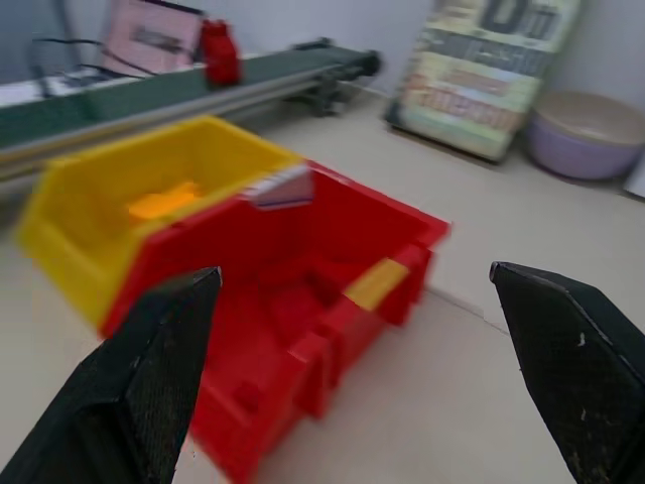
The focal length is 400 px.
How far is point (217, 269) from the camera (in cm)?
10.2
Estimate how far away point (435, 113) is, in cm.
51.9
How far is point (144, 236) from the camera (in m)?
0.211
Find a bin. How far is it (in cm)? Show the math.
Location: (102, 199)
Edge pixels: (43, 269), (224, 122)
Size in pixels = sqrt((224 - 43)^2 + (269 - 122)^2) = 233 px
Real size ≈ 17.7 cm
Distance = focal length * real size / size in pixels = 400 * 17.7 / 233 = 30.4 cm
